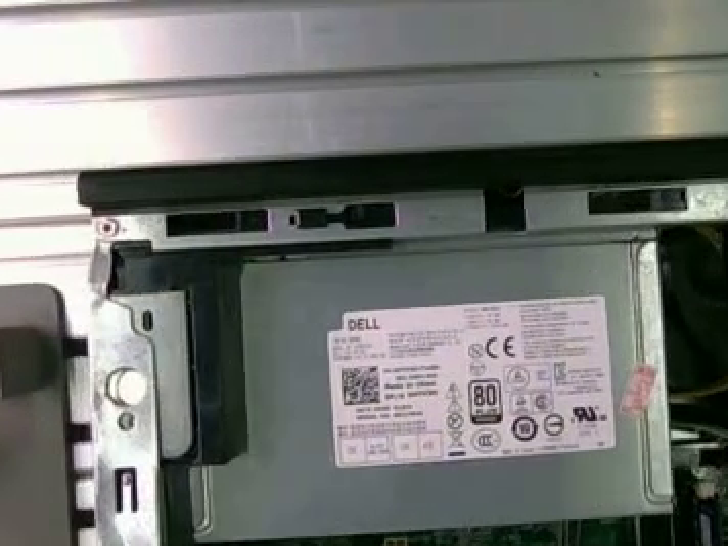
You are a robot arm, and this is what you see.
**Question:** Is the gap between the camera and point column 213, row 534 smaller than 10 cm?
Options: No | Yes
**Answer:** No

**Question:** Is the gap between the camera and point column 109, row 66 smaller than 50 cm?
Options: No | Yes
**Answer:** Yes

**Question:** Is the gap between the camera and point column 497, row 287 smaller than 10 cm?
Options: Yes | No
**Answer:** No

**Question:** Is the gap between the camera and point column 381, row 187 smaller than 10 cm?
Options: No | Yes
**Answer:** No

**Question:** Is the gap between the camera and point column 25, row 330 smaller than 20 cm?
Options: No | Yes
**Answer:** No

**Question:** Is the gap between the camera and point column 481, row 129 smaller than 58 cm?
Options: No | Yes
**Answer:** Yes

